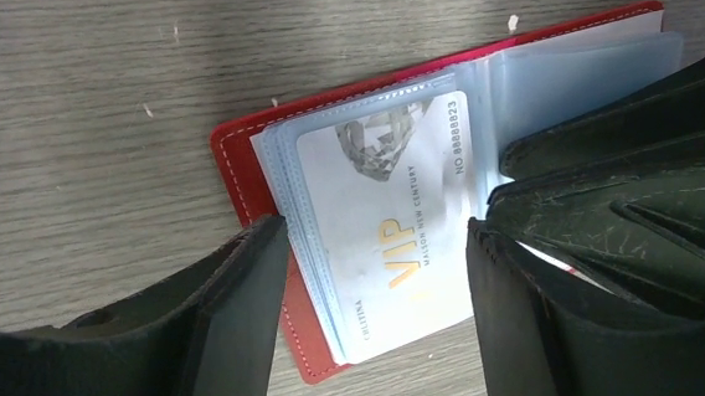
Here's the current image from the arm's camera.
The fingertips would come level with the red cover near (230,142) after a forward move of 2 centimetres.
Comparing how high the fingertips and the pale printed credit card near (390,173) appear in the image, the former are lower.
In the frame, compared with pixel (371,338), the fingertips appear higher.
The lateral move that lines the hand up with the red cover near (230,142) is 4 centimetres left.
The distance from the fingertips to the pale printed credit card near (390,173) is 2 centimetres.
